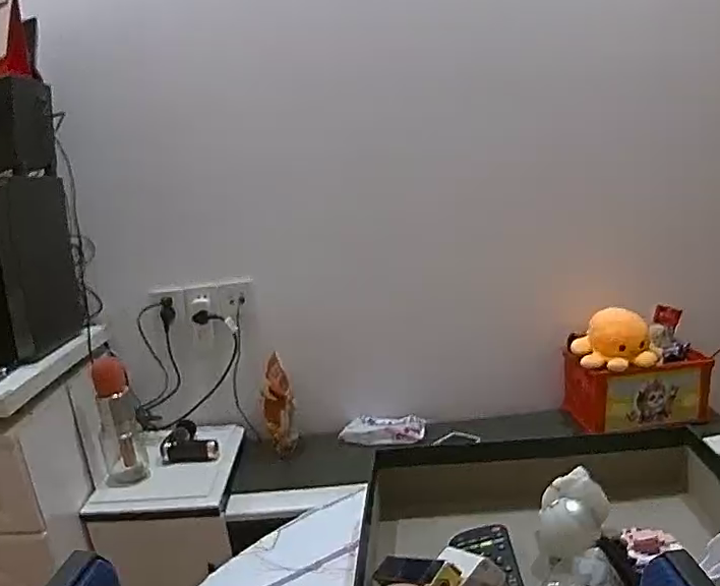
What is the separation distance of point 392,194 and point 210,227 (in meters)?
0.415

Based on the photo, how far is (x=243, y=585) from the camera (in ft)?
1.338

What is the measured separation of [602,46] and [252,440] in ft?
4.163

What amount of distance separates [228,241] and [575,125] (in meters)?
0.847

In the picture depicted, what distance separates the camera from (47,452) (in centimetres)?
100.6

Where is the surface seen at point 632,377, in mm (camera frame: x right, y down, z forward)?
(589, 172, 1259)

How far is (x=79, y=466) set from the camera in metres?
1.135

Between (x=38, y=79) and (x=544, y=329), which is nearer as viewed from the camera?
(x=38, y=79)

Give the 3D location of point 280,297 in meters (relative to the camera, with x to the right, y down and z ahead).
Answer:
(-0.182, 0.009, 1.424)

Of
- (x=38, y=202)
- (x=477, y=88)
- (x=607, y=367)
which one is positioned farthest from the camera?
(x=477, y=88)

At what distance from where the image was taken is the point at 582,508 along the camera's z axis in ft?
1.291

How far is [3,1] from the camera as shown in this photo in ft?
3.486

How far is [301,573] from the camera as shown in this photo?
0.421m

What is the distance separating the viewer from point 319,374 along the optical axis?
145.5cm

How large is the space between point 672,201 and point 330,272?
86.7cm

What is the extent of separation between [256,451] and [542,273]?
785mm

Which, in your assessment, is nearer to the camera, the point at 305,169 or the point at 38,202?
the point at 38,202

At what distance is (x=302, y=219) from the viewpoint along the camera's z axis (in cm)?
139.7

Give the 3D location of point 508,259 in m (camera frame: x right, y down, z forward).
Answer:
(0.345, -0.081, 1.432)

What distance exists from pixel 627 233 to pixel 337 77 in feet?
2.555

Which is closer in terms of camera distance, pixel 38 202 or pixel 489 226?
pixel 38 202

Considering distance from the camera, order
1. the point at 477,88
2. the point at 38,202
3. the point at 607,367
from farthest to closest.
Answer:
the point at 477,88, the point at 607,367, the point at 38,202

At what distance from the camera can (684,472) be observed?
18.42 inches
